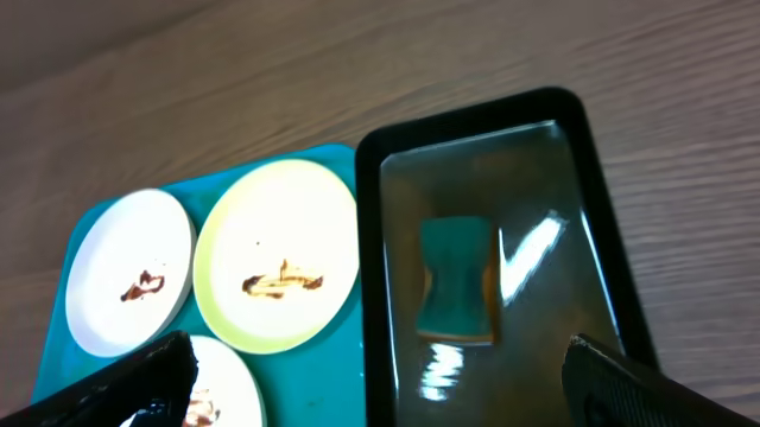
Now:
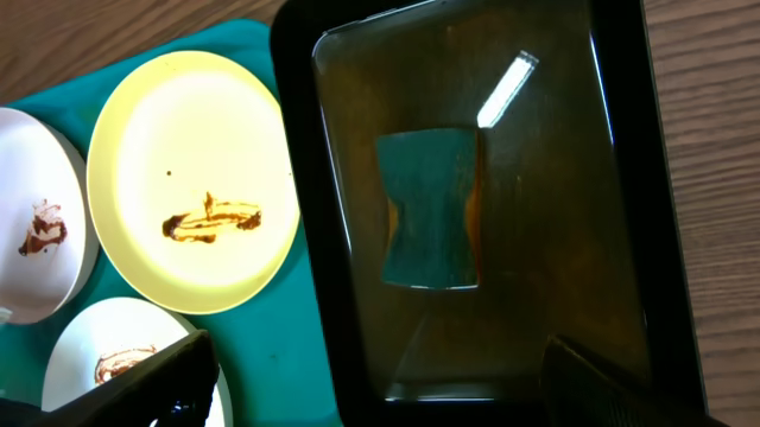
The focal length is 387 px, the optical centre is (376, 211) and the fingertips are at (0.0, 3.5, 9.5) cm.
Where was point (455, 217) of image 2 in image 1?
[474, 282]
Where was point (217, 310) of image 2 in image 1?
[273, 351]
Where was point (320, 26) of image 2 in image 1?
[388, 151]
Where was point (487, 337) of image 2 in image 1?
[499, 391]
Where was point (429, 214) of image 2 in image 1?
[455, 278]
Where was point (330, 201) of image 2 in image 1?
[381, 267]
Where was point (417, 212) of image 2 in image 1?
[446, 277]
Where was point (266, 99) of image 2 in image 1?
[345, 194]
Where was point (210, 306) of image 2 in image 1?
[268, 347]
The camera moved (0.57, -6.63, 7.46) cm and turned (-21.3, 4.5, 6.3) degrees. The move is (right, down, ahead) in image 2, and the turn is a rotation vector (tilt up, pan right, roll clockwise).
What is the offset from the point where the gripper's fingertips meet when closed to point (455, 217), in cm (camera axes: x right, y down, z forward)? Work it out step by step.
In image 1: (474, 282)
Lens distortion: small
With the camera's turn undone = (474, 282) rotated by (21.3, -4.5, -6.3) degrees = (442, 127)
Disparity in y = 127 - 217 = -90 px
Pixels from centre = 127 - 211 = -84 px
Depth = (focal length × move down - pixels from centre × move ahead) / disparity = (387 × (-6.63) - (-84) × 7.46) / (-90) = (-2565.81 - (-626.64)) / (-90) = -1939.17 / (-90) = 21.5 cm
Right of the camera = (x - centre x) × depth / focal length = (455 - 376) × 21.5 / 387 = 4.4 cm
Down from the camera = (y - centre y) × depth / focal length = (217 - 211) × 21.5 / 387 = 0.3 cm
Offset = (right, down, depth) - fingertips = (4.4, 0.3, 21.5) - (0.0, 3.5, 9.5) = (4.4, -3.2, 12.0) cm
Would closing now pinch that exact spot? no
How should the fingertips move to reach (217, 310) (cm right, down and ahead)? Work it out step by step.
In image 1: (273, 351)
Lens distortion: small
With the camera's turn undone = (273, 351) rotated by (21.3, -4.5, -6.3) degrees = (255, 214)
Disparity in y = 214 - 310 = -96 px
Pixels from centre = 214 - 211 = 3 px
Depth = (focal length × move down - pixels from centre × move ahead) / disparity = (387 × (-6.63) - 3 × 7.46) / (-96) = (-2565.81 - 22.38) / (-96) = -2588.19 / (-96) = 27.0 cm
Right of the camera = (x - centre x) × depth / focal length = (217 - 376) × 27.0 / 387 = -11.1 cm
Down from the camera = (y - centre y) × depth / focal length = (310 - 211) × 27.0 / 387 = 6.9 cm
Offset = (right, down, depth) - fingertips = (-11.1, 6.9, 27.0) - (0.0, 3.5, 9.5) = (-11.1, 3.4, 17.5) cm
Would closing now pinch that exact spot? no
